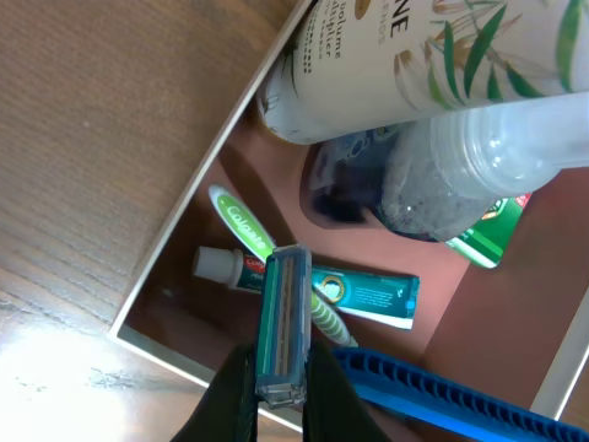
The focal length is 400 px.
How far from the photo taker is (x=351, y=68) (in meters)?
0.110

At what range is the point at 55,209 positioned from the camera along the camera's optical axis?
0.195 meters

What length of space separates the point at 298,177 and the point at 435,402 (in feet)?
0.481

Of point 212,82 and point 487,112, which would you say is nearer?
point 487,112

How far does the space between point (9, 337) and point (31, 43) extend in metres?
0.147

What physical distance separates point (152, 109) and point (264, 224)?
8.7 cm

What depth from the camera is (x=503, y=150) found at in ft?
0.392

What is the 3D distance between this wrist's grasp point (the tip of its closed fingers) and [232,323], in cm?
13.5

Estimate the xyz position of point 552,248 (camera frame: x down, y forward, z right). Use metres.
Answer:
(0.015, 0.229, 0.143)

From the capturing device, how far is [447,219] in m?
0.147

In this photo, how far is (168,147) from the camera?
8.31 inches

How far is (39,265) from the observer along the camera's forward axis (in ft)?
0.637

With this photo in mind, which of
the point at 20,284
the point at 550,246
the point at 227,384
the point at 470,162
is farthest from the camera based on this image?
the point at 550,246

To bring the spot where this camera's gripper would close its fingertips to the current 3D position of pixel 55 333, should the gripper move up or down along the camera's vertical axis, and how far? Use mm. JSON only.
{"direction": "down", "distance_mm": 25}

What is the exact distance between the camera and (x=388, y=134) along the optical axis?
15.2 centimetres

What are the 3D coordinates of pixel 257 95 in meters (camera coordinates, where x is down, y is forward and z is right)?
(-0.058, 0.184, -0.018)

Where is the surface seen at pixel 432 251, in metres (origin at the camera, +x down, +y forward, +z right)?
(0.020, 0.266, 0.090)

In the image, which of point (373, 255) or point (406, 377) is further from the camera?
point (373, 255)

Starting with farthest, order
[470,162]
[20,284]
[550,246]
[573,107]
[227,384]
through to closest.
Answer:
[550,246] → [20,284] → [470,162] → [573,107] → [227,384]

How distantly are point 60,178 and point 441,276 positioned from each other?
0.236m

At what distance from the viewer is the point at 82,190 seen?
0.651 feet

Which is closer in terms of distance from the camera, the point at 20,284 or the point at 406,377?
the point at 406,377

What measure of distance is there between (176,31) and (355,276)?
16.9cm

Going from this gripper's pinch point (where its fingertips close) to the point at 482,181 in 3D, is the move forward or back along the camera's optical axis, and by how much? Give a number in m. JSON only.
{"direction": "forward", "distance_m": 0.035}

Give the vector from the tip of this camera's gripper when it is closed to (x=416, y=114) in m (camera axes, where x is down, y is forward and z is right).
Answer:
(-0.061, 0.008, 0.038)

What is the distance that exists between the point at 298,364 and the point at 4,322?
185 mm

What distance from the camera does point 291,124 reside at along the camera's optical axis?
0.172 metres
